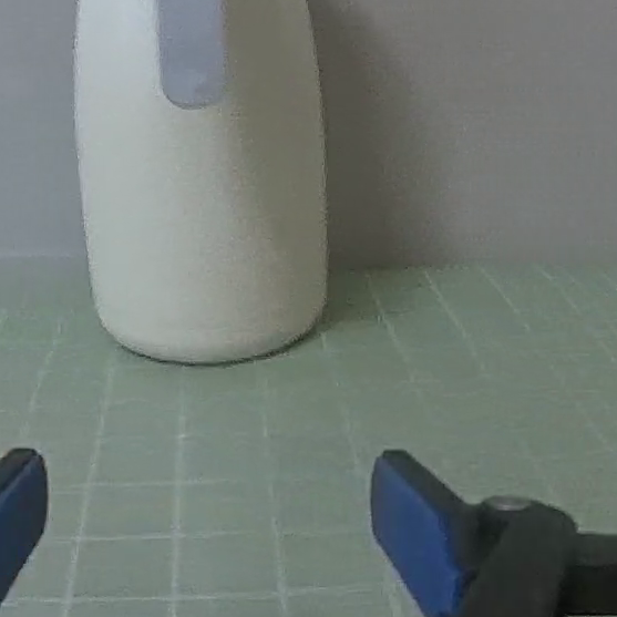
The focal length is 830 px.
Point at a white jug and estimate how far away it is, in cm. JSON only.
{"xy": [203, 137], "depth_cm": 38.5}
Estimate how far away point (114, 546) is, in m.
0.30
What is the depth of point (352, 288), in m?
0.51
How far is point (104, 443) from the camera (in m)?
0.37
